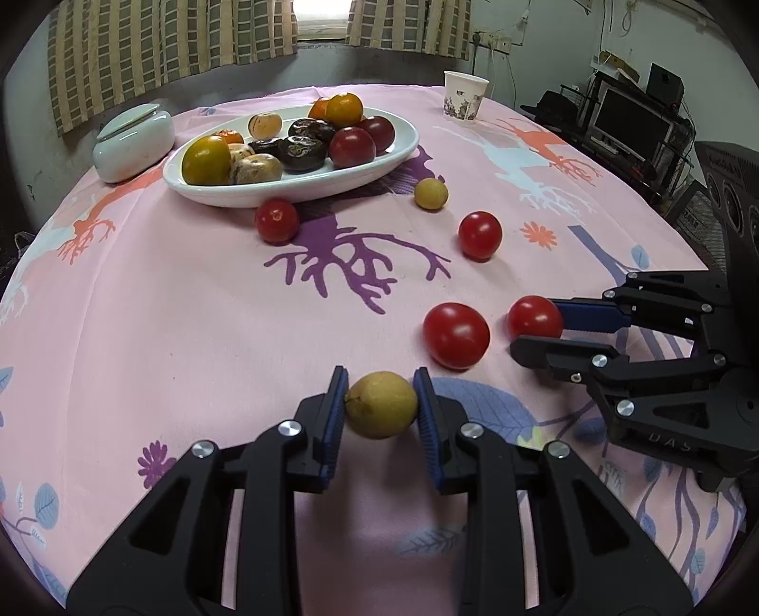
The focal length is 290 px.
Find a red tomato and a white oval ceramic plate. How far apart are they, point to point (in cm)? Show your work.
Red tomato: at (457, 334), depth: about 12.2 cm
White oval ceramic plate: at (328, 180), depth: about 17.5 cm
Offset in the image plane: about 11.4 cm
Depth offset = 17.5 - 12.2 = 5.3 cm
Total distance = sqrt(offset in the image plane^2 + depth offset^2) = sqrt(11.4^2 + 5.3^2) = 12.6 cm
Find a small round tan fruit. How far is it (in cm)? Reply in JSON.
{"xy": [380, 403], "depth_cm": 9.8}
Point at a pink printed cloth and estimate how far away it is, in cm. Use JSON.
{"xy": [154, 328], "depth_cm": 13.2}
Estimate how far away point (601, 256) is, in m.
0.206
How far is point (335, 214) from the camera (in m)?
0.203
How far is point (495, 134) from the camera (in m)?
0.368
